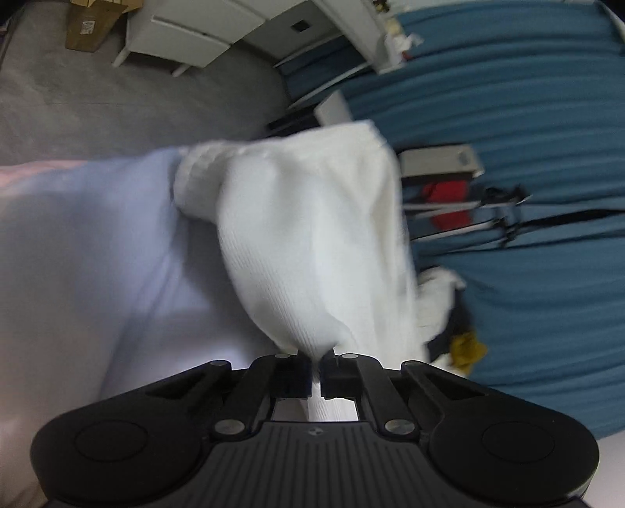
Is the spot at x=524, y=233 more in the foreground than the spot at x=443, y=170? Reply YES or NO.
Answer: NO
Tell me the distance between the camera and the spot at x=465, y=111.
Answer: It's 137 cm away.
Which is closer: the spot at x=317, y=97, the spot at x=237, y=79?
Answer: The spot at x=237, y=79 is nearer.
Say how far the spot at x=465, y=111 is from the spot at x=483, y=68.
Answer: roughly 33 cm
